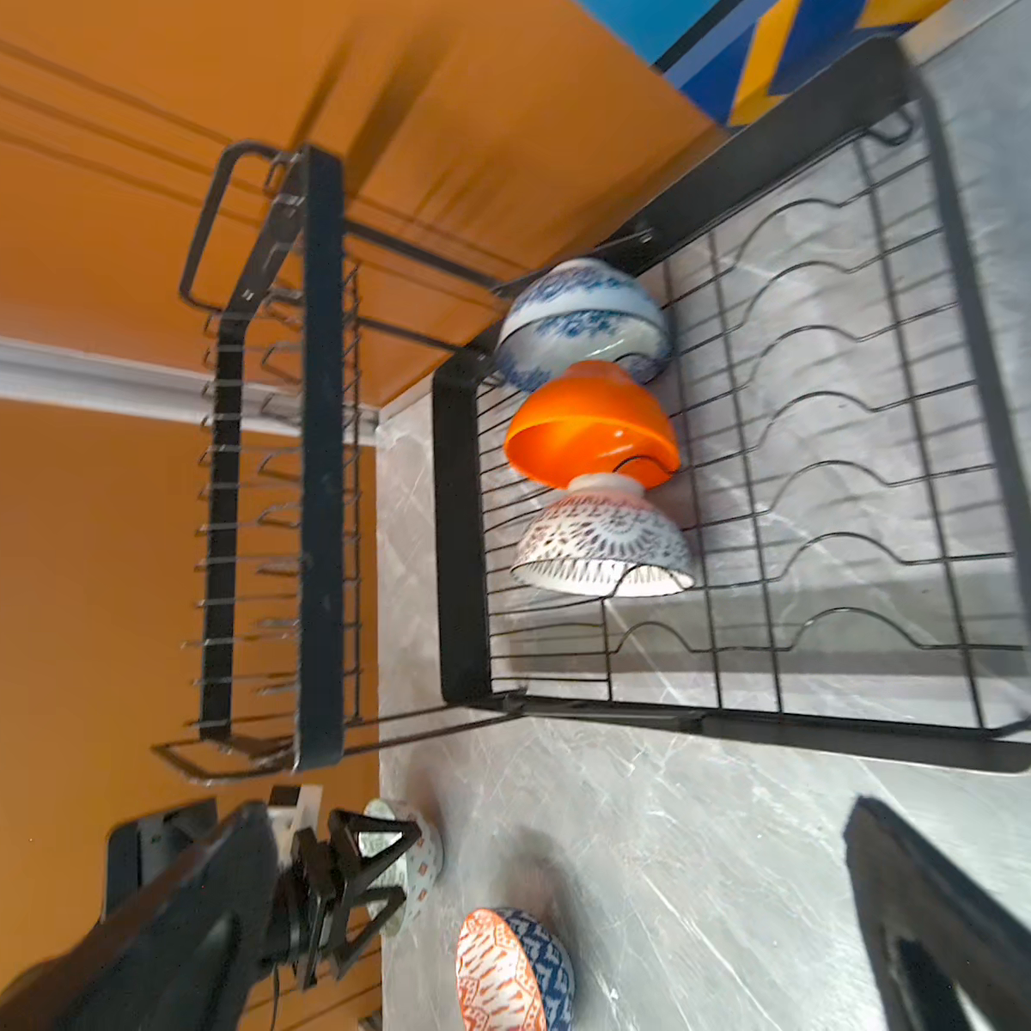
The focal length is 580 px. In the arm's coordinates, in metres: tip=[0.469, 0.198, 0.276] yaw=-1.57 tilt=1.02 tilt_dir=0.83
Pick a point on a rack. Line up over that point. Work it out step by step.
Rack: at (862, 631)
Spot straight below the gripper: (994, 677)
Gap right in the image ≈ -0.055 m
Gap up in the image ≈ 0.017 m
Image right, in the arm's axes = (cos(yaw), sin(yaw)) = (cos(-1.57), sin(-1.57)) = (0.001, -1.000)
Image up, in the arm's axes = (-sin(yaw), cos(yaw)) = (1.000, 0.001)
Move = gap right * image right + gap up * image up = -0.055 * (0.001, -1.000) + 0.017 * (1.000, 0.001) = (0.017, 0.055) m
New position = tip + move = (0.469, 0.198) + (0.017, 0.055) = (0.486, 0.253) m
Distance to move = sqrt(0.017^2 + 0.055^2) = 0.058 m
Lined up to begin with (within 0.02 m)? 0.058 >= 0.02, so no
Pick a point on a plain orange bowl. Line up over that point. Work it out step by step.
Plain orange bowl: at (564, 417)
Spot straight below the gripper: (994, 677)
Gap right in the image ≈ -0.160 m
Gap up in the image ≈ 0.128 m
Image right, in the arm's axes = (cos(yaw), sin(yaw)) = (cos(-1.57), sin(-1.57)) = (0.001, -1.000)
Image up, in the arm's axes = (-sin(yaw), cos(yaw)) = (1.000, 0.001)
Move = gap right * image right + gap up * image up = -0.160 * (0.001, -1.000) + 0.128 * (1.000, 0.001) = (0.128, 0.160) m
New position = tip + move = (0.469, 0.198) + (0.128, 0.160) = (0.597, 0.358) m
Distance to move = sqrt(0.128^2 + 0.160^2) = 0.205 m
Lined up to begin with (within 0.02 m)? 0.205 >= 0.02, so no
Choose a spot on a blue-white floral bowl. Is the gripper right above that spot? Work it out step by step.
Blue-white floral bowl: at (587, 316)
Spot straight below the gripper: (994, 677)
Gap right in the image ≈ -0.155 m
Gap up in the image ≈ 0.187 m
Image right, in the arm's axes = (cos(yaw), sin(yaw)) = (cos(-1.57), sin(-1.57)) = (0.001, -1.000)
Image up, in the arm's axes = (-sin(yaw), cos(yaw)) = (1.000, 0.001)
Move = gap right * image right + gap up * image up = -0.155 * (0.001, -1.000) + 0.187 * (1.000, 0.001) = (0.187, 0.155) m
New position = tip + move = (0.469, 0.198) + (0.187, 0.155) = (0.656, 0.353) m
Distance to move = sqrt(0.187^2 + 0.155^2) = 0.243 m
Lined up (within 0.02 m)? 0.243 >= 0.02, so no
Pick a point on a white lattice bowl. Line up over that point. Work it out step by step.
White lattice bowl: at (604, 546)
Spot straight below the gripper: (994, 677)
Gap right in the image ≈ -0.141 m
Gap up in the image ≈ 0.060 m
Image right, in the arm's axes = (cos(yaw), sin(yaw)) = (cos(-1.57), sin(-1.57)) = (0.001, -1.000)
Image up, in the arm's axes = (-sin(yaw), cos(yaw)) = (1.000, 0.001)
Move = gap right * image right + gap up * image up = -0.141 * (0.001, -1.000) + 0.060 * (1.000, 0.001) = (0.060, 0.141) m
New position = tip + move = (0.469, 0.198) + (0.060, 0.141) = (0.529, 0.339) m
Distance to move = sqrt(0.060^2 + 0.141^2) = 0.153 m
Lined up to begin with (within 0.02 m)? 0.153 >= 0.02, so no
